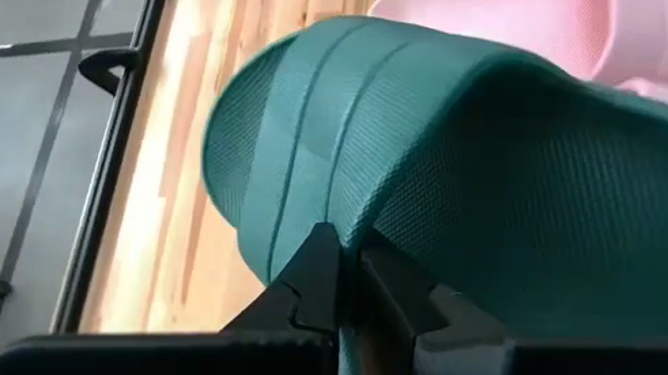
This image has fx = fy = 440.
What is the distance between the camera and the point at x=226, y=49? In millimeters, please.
It's roughly 556 millimeters from the lens.
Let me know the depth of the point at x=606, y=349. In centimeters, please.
It's about 3.6 centimeters away.
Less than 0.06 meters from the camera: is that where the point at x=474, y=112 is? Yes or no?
no
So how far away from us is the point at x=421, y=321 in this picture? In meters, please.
It's about 0.063 meters away.
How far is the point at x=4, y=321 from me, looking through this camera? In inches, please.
About 64.7 inches from the camera.
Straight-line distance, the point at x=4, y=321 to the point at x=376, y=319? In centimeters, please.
Around 208.3 centimeters, point to point.
